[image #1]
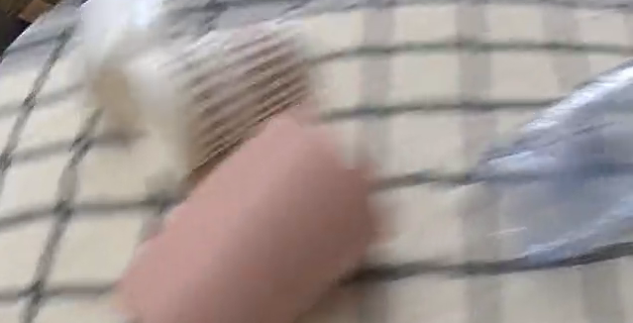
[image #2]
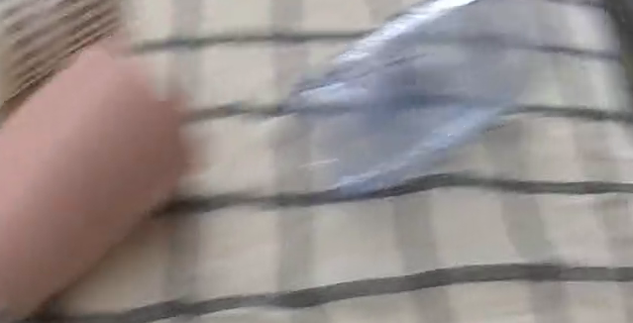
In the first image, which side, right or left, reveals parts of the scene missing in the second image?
left
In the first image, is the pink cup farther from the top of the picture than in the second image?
yes
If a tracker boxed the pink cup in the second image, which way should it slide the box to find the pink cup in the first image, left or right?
right
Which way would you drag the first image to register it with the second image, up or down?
up
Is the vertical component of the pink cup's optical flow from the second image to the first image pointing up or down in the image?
down
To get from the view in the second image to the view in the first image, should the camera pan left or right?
left
